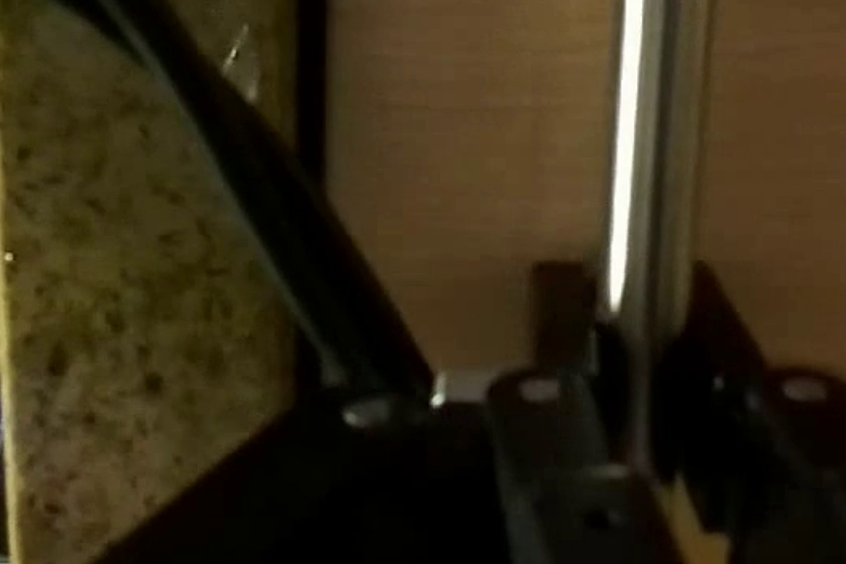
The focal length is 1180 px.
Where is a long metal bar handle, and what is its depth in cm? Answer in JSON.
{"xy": [655, 106], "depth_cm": 15.0}
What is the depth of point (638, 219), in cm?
15.2
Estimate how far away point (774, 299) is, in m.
0.192
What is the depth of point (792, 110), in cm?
18.5
